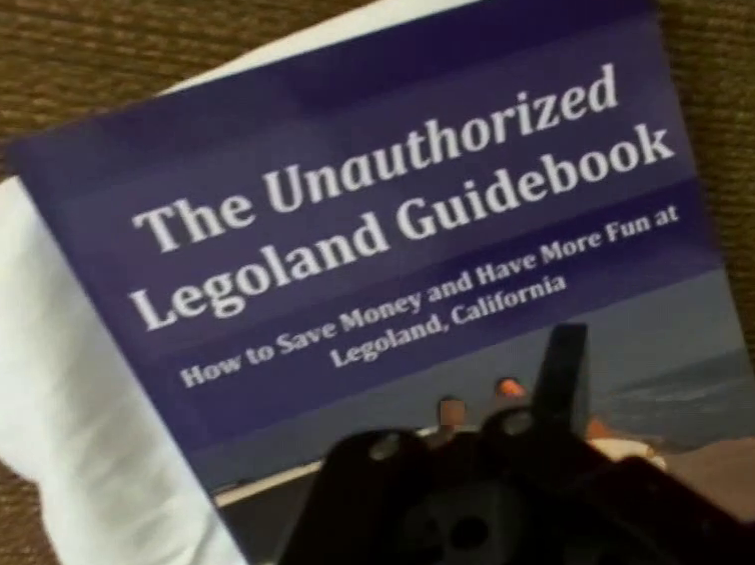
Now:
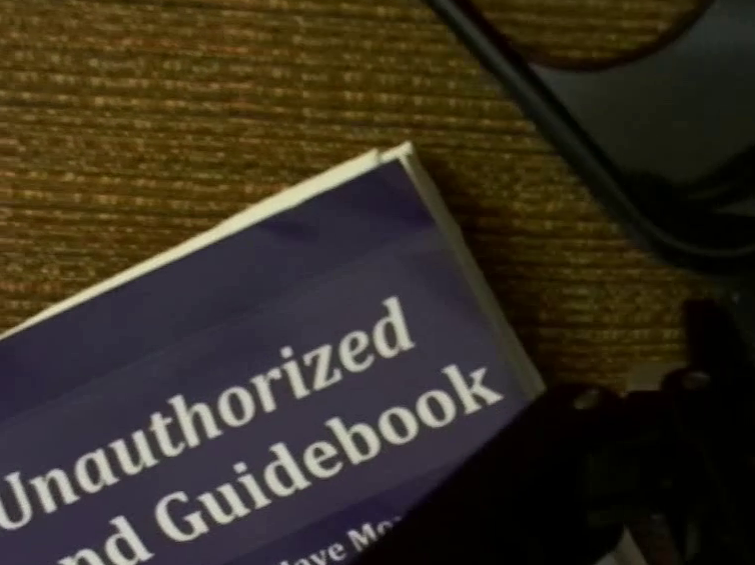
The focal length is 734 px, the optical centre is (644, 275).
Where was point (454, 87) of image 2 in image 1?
out of view
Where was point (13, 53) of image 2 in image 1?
out of view
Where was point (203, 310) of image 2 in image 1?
[462, 53]
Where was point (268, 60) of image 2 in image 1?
out of view
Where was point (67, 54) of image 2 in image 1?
out of view
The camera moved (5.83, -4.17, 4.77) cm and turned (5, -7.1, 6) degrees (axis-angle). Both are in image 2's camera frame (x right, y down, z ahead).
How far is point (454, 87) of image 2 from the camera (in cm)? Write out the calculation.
Same point in image 1: out of view, so can't triangulate
Estimated depth ≈ 15.3 cm
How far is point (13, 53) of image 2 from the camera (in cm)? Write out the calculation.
Same point in image 1: out of view, so can't triangulate
Estimated depth ≈ 14.8 cm
